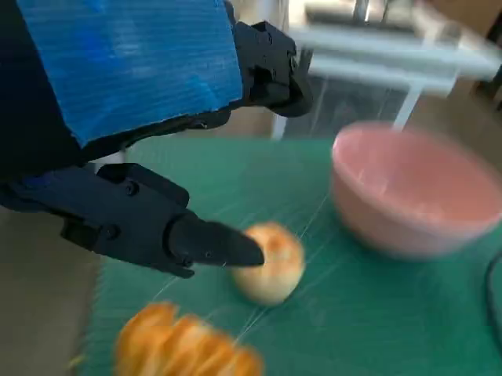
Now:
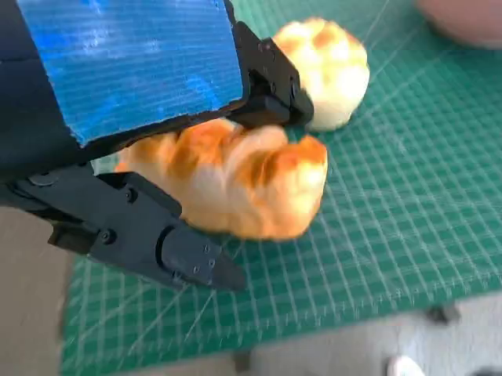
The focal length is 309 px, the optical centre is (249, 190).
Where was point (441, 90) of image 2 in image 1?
[349, 281]
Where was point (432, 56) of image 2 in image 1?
[346, 251]
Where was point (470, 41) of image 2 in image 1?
[369, 245]
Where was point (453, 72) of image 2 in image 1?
[358, 266]
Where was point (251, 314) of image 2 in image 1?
out of view
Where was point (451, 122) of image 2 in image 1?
[353, 308]
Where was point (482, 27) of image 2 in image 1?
[373, 244]
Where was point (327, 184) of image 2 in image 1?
[265, 352]
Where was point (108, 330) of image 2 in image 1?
out of view
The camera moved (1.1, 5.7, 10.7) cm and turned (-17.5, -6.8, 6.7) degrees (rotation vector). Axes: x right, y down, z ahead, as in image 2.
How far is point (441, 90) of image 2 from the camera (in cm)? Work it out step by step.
Match in image 1: (349, 281)
Lens distortion: small
Without the rotation = (349, 281) rotated by (17.5, 6.8, -6.7) degrees = (392, 172)
Disparity in y = 172 - 90 = 82 px
Pixels from centre = 172 - 190 = -18 px
Depth = (focal length * move down - pixels from centre * move ahead) / disparity = (309 * 5.7 - (-18) * 10.7) / 82 = (1761.3 - (-192.6)) / 82 = 1953.9 / 82 = 23.8 cm
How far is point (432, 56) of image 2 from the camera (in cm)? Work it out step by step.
Match in image 1: (346, 251)
Lens distortion: small
Without the rotation = (346, 251) rotated by (17.5, 6.8, -6.7) degrees = (388, 142)
Disparity in y = 142 - 56 = 86 px
Pixels from centre = 142 - 190 = -48 px
Depth = (focal length * move down - pixels from centre * move ahead) / disparity = (309 * 5.7 - (-48) * 10.7) / 86 = (1761.3 - (-513.6)) / 86 = 2274.9 / 86 = 26.5 cm
